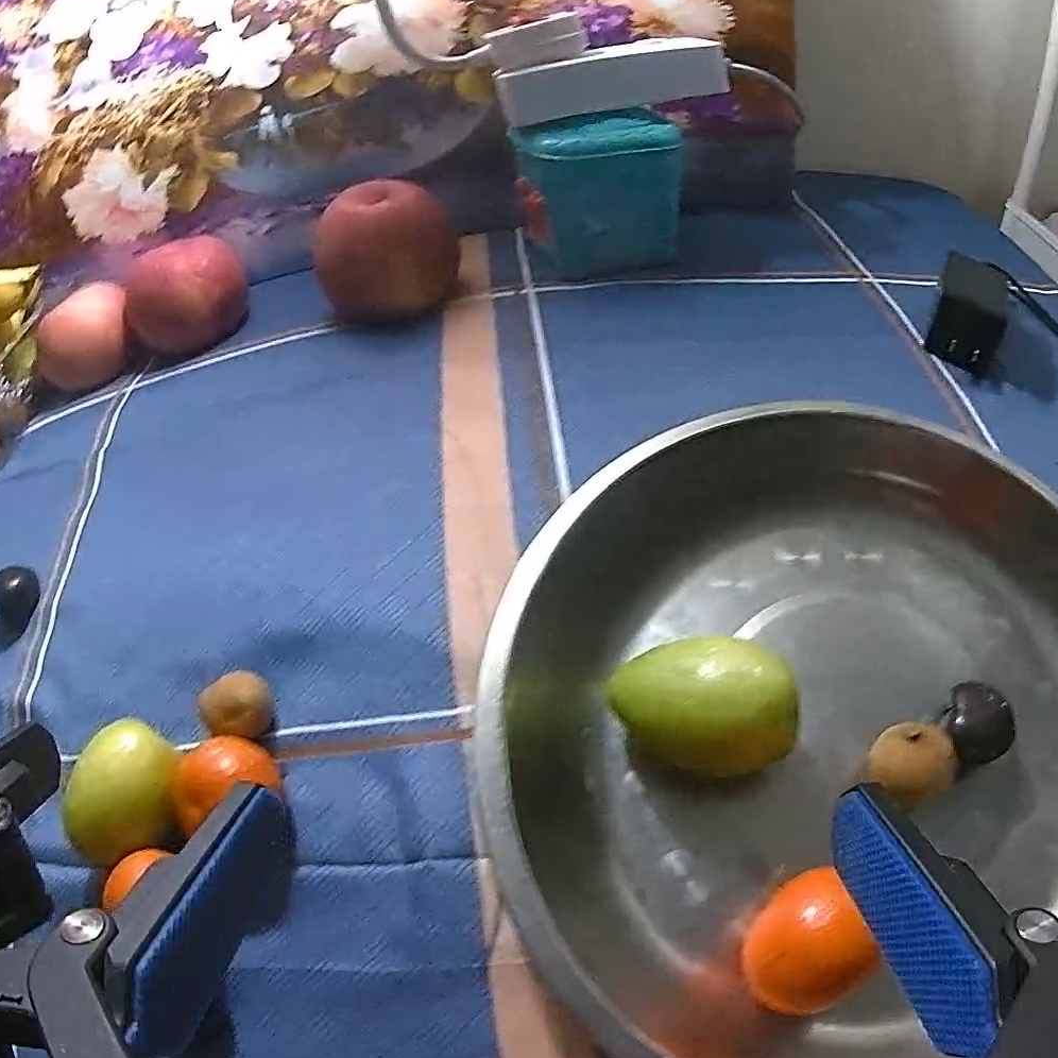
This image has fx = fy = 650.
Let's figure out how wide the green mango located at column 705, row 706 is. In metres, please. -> 0.051m
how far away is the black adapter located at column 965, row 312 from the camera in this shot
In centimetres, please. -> 25.0cm
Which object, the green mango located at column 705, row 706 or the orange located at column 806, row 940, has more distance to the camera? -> the green mango
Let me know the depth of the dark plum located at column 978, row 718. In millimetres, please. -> 165mm
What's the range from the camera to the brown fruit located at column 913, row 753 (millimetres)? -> 159mm
